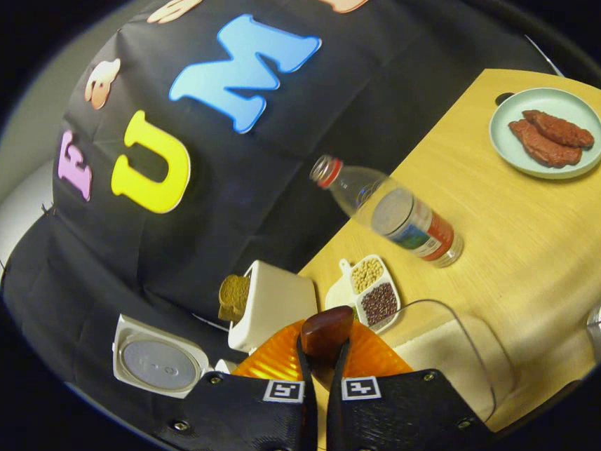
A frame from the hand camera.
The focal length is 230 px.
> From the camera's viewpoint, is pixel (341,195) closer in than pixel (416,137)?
Yes
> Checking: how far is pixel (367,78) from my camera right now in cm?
I'd estimate 43.9cm.
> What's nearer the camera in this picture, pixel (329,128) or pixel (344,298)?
Pixel (344,298), by the look of it.
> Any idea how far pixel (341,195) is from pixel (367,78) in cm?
The distance is about 45.9cm.
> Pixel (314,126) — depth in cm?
Close to 53.0cm.
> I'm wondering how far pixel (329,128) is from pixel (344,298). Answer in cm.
Looks like 45.5cm.
